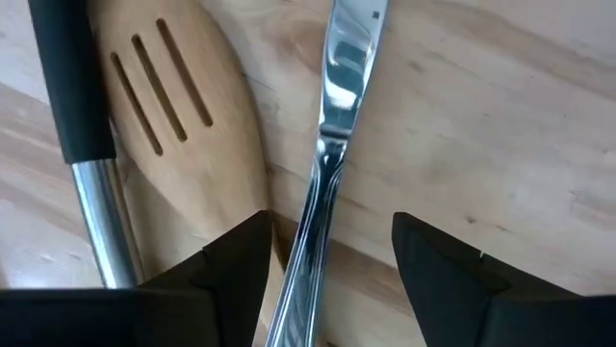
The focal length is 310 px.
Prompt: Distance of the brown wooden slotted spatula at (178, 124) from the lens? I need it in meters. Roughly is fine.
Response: approx. 0.12 m

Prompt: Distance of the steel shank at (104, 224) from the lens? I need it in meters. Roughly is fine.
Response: approx. 0.13 m

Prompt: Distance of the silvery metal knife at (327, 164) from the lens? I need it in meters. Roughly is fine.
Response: approx. 0.12 m

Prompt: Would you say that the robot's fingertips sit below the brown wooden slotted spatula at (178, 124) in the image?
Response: yes

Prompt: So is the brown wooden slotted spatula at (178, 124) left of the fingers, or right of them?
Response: left

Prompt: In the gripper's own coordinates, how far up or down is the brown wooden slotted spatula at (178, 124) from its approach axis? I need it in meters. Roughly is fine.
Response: up 0.03 m

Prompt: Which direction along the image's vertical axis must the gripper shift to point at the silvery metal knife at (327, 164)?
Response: up

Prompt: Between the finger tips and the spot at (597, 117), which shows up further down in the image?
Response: the finger tips

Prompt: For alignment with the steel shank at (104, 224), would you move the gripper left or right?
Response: left

